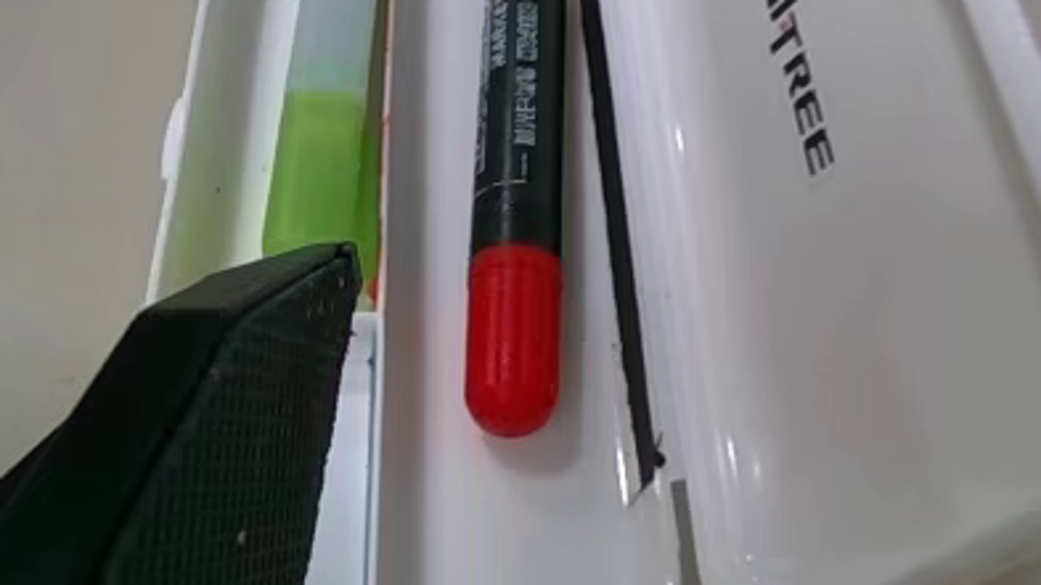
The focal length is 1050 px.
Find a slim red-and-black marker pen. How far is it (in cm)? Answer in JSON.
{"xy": [517, 199], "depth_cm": 19.9}
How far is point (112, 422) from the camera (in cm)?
6.4
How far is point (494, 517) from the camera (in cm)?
18.0
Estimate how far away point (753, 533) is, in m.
0.162
